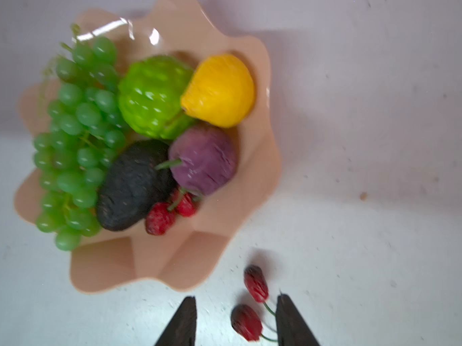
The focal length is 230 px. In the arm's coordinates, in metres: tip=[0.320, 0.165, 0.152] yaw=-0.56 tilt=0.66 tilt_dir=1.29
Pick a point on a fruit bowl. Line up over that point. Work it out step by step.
Fruit bowl: pixel (115, 259)
Where the gripper would land: (263, 256)
Gap right in the image: about -0.126 m
Gap up in the image: about 0.001 m
Image right, in the arm's axes = (cos(yaw), sin(yaw)) = (cos(-0.56), sin(-0.56)) = (0.847, -0.531)
Image up, in the arm's axes = (-sin(yaw), cos(yaw)) = (0.531, 0.847)
Move = gap right * image right + gap up * image up = -0.126 * (0.847, -0.531) + 0.001 * (0.531, 0.847) = (-0.106, 0.068) m
New position = tip + move = (0.320, 0.165) + (-0.106, 0.068) = (0.214, 0.233) m
Distance to move = sqrt((-0.106)^2 + 0.068^2) = 0.126 m
Already lined up (within 0.02 m)? 0.126 >= 0.02, so no
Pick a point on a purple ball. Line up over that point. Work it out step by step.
Purple ball: pixel (203, 147)
Where the gripper would land: (263, 256)
Gap right in the image: about -0.039 m
Gap up in the image: about 0.087 m
Image right, in the arm's axes = (cos(yaw), sin(yaw)) = (cos(-0.56), sin(-0.56)) = (0.847, -0.531)
Image up, in the arm's axes = (-sin(yaw), cos(yaw)) = (0.531, 0.847)
Move = gap right * image right + gap up * image up = -0.039 * (0.847, -0.531) + 0.087 * (0.531, 0.847) = (0.013, 0.094) m
New position = tip + move = (0.320, 0.165) + (0.013, 0.094) = (0.333, 0.259) m
Distance to move = sqrt(0.013^2 + 0.094^2) = 0.095 m
Already lined up (within 0.02 m)? 0.095 >= 0.02, so no
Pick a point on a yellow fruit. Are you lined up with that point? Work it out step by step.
Yellow fruit: pixel (219, 96)
Where the gripper would land: (263, 256)
Gap right in the image: about -0.022 m
Gap up in the image: about 0.118 m
Image right, in the arm's axes = (cos(yaw), sin(yaw)) = (cos(-0.56), sin(-0.56)) = (0.847, -0.531)
Image up, in the arm's axes = (-sin(yaw), cos(yaw)) = (0.531, 0.847)
Move = gap right * image right + gap up * image up = -0.022 * (0.847, -0.531) + 0.118 * (0.531, 0.847) = (0.044, 0.112) m
New position = tip + move = (0.320, 0.165) + (0.044, 0.112) = (0.364, 0.277) m
Distance to move = sqrt(0.044^2 + 0.112^2) = 0.120 m
Lined up (within 0.02 m)? 0.120 >= 0.02, so no
